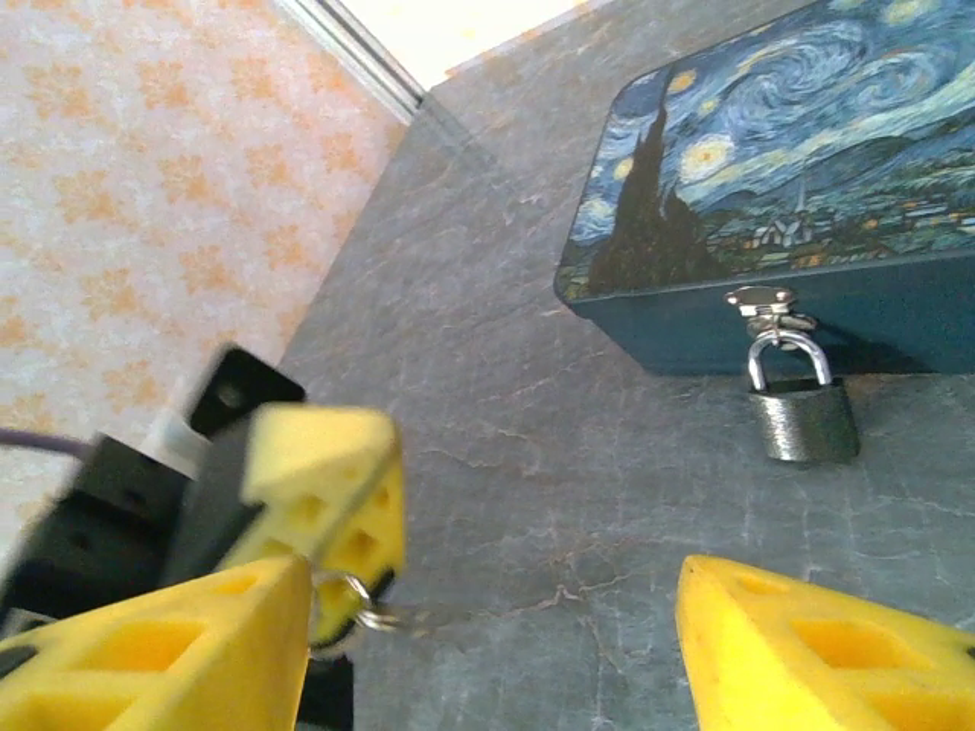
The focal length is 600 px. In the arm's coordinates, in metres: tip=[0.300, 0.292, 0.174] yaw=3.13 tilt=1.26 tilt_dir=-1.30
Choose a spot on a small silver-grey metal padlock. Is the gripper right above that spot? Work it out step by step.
Small silver-grey metal padlock: at (803, 414)
Where the gripper would land: (825, 717)
Gap right in the image ≈ 0.031 m (measured parallel to the ground, though from here the point appears left of the landing spot)
Gap up in the image ≈ 0.086 m
Image right, in the arm's axes = (cos(yaw), sin(yaw)) = (cos(3.13), sin(3.13)) = (-1.000, 0.012)
Image up, in the arm's axes = (-sin(yaw), cos(yaw)) = (-0.012, -1.000)
Move = gap right × image right + gap up × image up = 0.031 × (-1.000, 0.012) + 0.086 × (-0.012, -1.000) = (-0.032, -0.086) m
Target = tip + move = (0.300, 0.292) + (-0.032, -0.086) = (0.268, 0.206) m
Distance to move = √((-0.032)² + (-0.086)²) = 0.092 m
Lined up (within 0.02 m)? 0.092 ≥ 0.02, so no
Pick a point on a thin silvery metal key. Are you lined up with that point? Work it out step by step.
Thin silvery metal key: at (366, 609)
Where the gripper would land: (825, 717)
Gap right in the image ≈ -0.076 m
Gap up in the image ≈ 0.019 m
Image right, in the arm's axes = (cos(yaw), sin(yaw)) = (cos(3.13), sin(3.13)) = (-1.000, 0.012)
Image up, in the arm's axes = (-sin(yaw), cos(yaw)) = (-0.012, -1.000)
Move = gap right × image right + gap up × image up = -0.076 × (-1.000, 0.012) + 0.019 × (-0.012, -1.000) = (0.076, -0.020) m
Target = tip + move = (0.300, 0.292) + (0.076, -0.020) = (0.376, 0.272) m
Distance to move = √(0.076² + (-0.020)²) = 0.079 m
Lined up (within 0.02 m)? 0.079 ≥ 0.02, so no
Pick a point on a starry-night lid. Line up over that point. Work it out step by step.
Starry-night lid: at (792, 166)
Where the gripper would land: (825, 717)
Gap right in the image ≈ 0.065 m (measured parallel to the ground, though from here the point appears left of the landing spot)
Gap up in the image ≈ 0.145 m
Image right, in the arm's axes = (cos(yaw), sin(yaw)) = (cos(3.13), sin(3.13)) = (-1.000, 0.012)
Image up, in the arm's axes = (-sin(yaw), cos(yaw)) = (-0.012, -1.000)
Move = gap right × image right + gap up × image up = 0.065 × (-1.000, 0.012) + 0.145 × (-0.012, -1.000) = (-0.067, -0.144) m
Target = tip + move = (0.300, 0.292) + (-0.067, -0.144) = (0.233, 0.148) m
Distance to move = √((-0.067)² + (-0.144)²) = 0.159 m
Lined up before the move (within 0.02 m)? 0.159 ≥ 0.02, so no
